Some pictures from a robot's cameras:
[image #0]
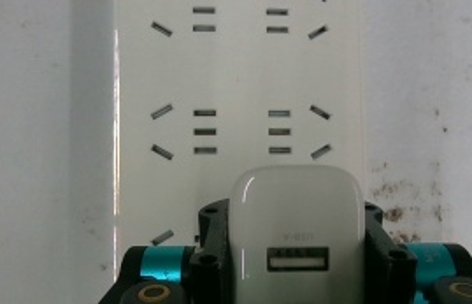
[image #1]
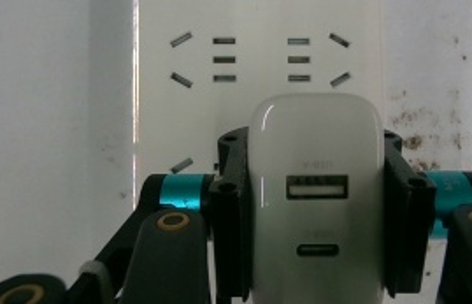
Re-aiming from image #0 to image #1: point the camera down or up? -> down
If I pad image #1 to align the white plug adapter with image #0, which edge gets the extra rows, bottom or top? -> top
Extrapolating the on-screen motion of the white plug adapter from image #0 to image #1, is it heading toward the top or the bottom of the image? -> the top
